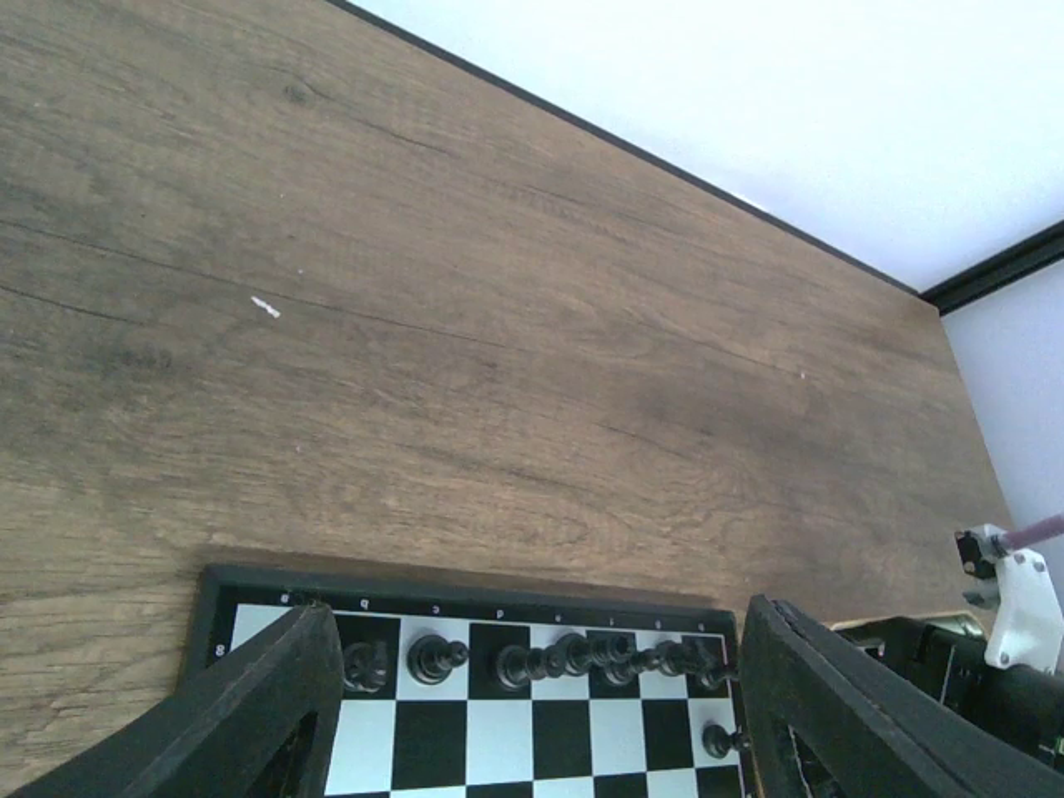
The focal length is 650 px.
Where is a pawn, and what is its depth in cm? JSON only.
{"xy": [434, 657], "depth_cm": 25.6}
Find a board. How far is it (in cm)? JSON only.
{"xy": [571, 735], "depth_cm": 29.1}
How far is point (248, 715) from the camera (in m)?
0.07
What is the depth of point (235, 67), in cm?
35.7
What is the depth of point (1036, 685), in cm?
30.5
